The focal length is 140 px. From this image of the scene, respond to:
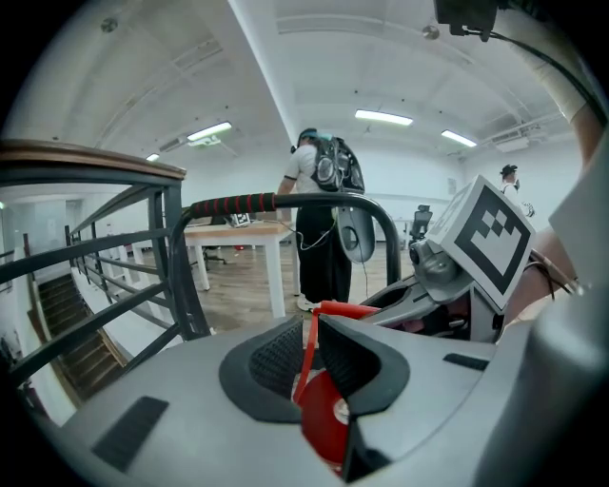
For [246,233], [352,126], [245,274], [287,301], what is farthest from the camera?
[352,126]

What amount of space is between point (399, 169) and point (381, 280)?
12.324ft

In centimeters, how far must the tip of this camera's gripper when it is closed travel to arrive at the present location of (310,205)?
21.3

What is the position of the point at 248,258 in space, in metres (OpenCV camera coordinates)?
(-1.305, 0.314, 2.979)

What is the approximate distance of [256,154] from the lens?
12.105 feet

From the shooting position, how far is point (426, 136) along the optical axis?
290.6 centimetres

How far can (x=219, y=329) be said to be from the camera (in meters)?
0.95

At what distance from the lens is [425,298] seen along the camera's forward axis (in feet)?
0.33

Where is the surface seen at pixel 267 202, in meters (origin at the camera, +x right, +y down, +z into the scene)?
(-0.080, -0.081, 0.267)

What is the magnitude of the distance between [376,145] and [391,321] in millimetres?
4959

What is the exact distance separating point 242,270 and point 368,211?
7.829 ft

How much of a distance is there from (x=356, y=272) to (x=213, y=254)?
313.3 centimetres

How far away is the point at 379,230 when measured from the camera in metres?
4.16

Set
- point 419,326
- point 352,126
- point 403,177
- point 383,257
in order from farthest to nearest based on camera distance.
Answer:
point 403,177, point 352,126, point 383,257, point 419,326

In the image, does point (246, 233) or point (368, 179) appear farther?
point (368, 179)

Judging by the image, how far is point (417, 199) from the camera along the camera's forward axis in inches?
150.02

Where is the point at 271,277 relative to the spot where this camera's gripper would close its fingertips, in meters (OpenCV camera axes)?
(-0.188, 0.108, 0.562)

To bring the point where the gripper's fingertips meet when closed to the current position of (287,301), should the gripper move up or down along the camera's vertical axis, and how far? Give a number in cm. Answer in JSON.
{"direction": "down", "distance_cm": 53.7}

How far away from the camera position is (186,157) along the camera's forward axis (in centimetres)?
357.9

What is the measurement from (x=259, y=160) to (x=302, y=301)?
4.10m

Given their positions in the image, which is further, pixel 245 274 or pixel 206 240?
pixel 245 274

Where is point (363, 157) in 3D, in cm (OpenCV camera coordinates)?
(156.3, -251.6, 368.4)

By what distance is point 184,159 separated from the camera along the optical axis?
358.4 cm

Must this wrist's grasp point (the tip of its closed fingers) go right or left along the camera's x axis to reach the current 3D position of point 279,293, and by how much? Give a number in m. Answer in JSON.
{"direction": "left", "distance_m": 0.158}

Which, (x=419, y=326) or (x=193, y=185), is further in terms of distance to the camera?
(x=193, y=185)

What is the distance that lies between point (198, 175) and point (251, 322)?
5.12 metres

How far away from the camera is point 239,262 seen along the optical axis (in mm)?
2717
